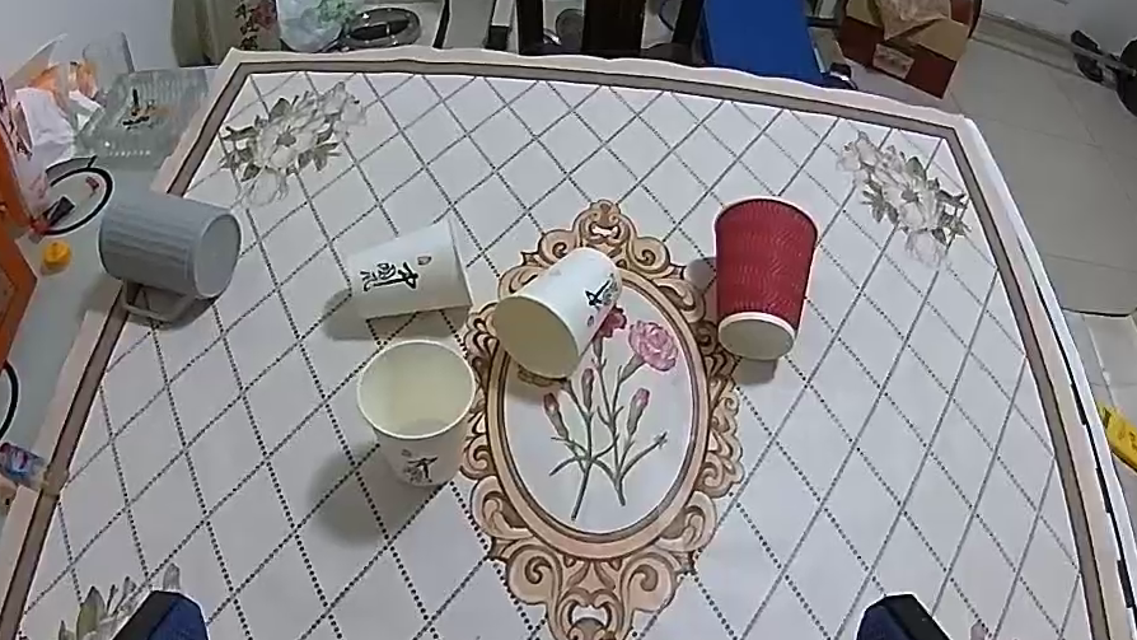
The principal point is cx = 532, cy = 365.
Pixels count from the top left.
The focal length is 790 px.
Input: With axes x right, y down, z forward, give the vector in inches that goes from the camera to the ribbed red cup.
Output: (6.9, -3.0, 22.5)
